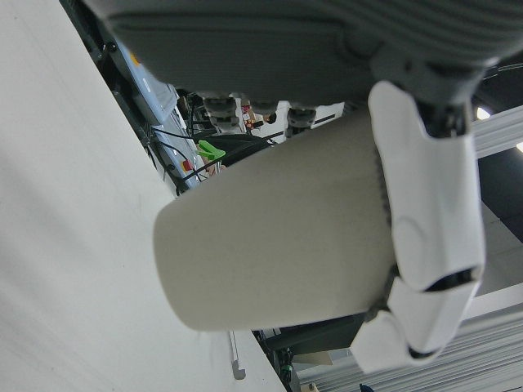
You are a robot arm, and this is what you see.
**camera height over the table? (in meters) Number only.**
0.208

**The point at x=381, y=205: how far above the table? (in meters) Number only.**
0.229

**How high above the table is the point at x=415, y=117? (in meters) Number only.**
0.233

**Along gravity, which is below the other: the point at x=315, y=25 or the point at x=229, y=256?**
point at x=229, y=256

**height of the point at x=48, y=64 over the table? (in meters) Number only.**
0.000

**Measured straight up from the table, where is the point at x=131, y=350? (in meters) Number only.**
0.000

